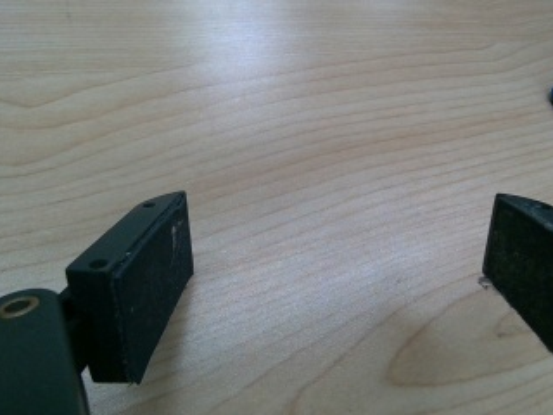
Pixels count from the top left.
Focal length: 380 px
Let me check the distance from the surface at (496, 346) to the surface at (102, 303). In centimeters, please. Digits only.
11

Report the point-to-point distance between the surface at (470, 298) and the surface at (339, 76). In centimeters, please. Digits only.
10

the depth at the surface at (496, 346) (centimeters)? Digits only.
11

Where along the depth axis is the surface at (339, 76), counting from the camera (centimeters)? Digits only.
16

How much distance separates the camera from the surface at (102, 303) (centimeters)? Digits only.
6

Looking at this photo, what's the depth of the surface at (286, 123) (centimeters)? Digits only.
14

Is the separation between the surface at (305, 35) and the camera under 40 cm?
yep

